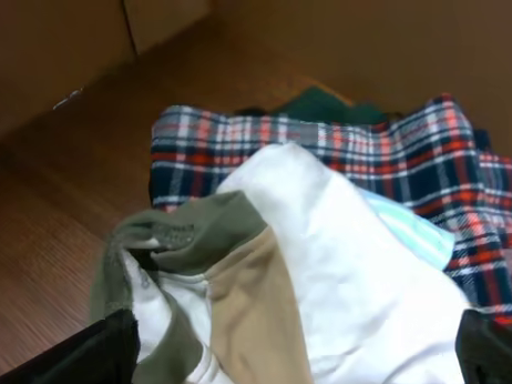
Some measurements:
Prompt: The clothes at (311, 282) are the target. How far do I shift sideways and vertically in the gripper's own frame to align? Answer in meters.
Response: 0.005 right, then 0.022 down

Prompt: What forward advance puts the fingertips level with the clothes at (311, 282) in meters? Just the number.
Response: 0.047

